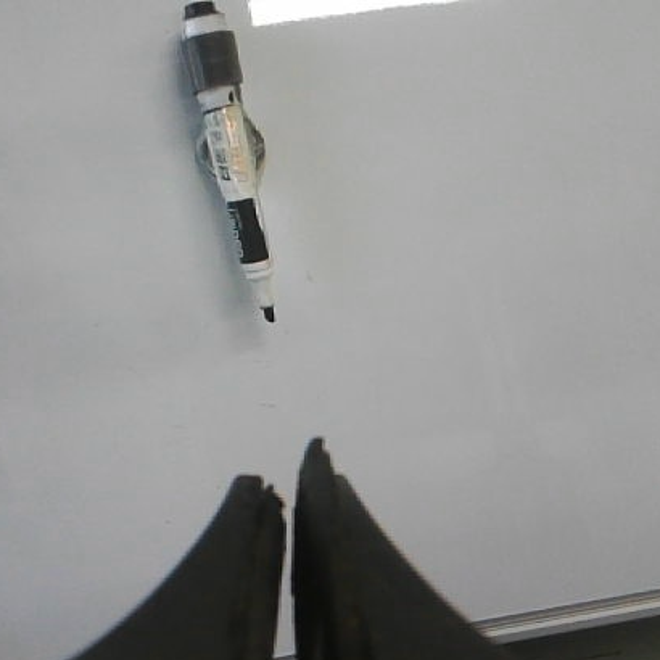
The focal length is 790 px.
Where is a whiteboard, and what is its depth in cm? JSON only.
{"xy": [536, 205], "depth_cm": 38.4}
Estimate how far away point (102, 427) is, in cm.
39.9
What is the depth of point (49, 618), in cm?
43.3
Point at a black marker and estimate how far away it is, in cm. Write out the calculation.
Location: (232, 144)
Edges: (208, 166), (261, 157)
Apparent size = sqrt((261 - 208)**2 + (166 - 157)**2) = 54 px
Physical size ~ 2.4 cm
Distance = focal length * physical size / apparent size = 790 * 2.4 / 54 = 35.1 cm
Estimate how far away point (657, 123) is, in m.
0.376
